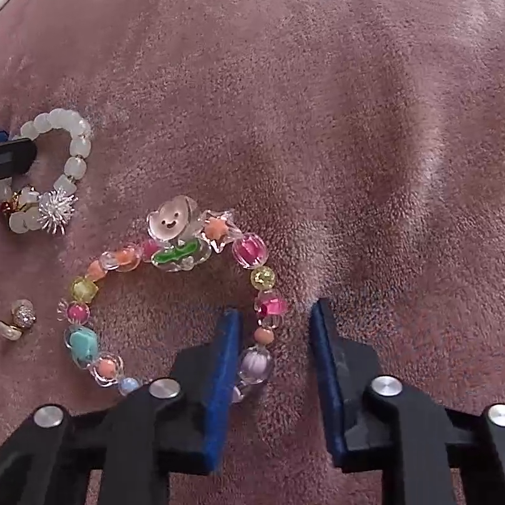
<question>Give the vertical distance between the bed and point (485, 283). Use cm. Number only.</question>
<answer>0.0</answer>
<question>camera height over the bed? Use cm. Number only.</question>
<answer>11.8</answer>
